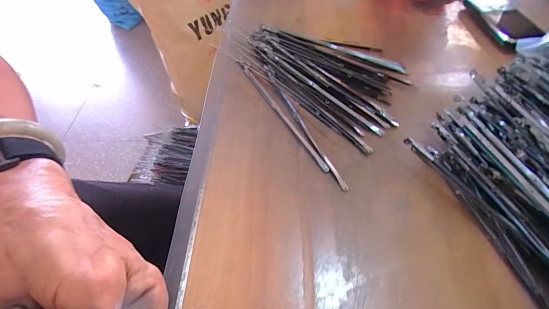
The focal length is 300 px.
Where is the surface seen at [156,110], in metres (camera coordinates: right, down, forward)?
(-0.490, -0.185, 1.236)

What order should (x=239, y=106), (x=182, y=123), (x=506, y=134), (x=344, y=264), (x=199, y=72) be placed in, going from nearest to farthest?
(x=344, y=264), (x=506, y=134), (x=239, y=106), (x=199, y=72), (x=182, y=123)

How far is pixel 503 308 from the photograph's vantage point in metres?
0.19

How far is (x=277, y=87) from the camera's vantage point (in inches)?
13.15

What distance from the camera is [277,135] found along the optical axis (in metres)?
0.29

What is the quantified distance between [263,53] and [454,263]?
28.7 cm

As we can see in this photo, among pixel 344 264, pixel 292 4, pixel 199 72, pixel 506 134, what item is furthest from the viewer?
pixel 199 72

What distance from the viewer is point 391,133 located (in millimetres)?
290

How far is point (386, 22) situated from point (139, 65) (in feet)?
4.16

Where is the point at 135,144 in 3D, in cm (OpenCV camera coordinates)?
(-51.3, -3.9, 109.8)

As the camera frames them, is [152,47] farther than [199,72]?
Yes

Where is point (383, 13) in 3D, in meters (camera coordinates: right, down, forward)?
(0.166, -0.214, 0.453)

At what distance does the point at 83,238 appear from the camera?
154 millimetres

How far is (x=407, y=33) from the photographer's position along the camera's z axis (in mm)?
446

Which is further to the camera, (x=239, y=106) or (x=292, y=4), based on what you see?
(x=292, y=4)

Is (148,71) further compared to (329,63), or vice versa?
(148,71)

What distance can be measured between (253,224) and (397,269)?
0.11m

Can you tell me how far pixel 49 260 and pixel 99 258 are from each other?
0.068ft

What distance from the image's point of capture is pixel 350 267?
0.689 ft

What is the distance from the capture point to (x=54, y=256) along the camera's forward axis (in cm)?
14.2

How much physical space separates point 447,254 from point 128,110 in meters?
1.30

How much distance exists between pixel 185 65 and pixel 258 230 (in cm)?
70.5

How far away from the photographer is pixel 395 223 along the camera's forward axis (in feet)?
0.75
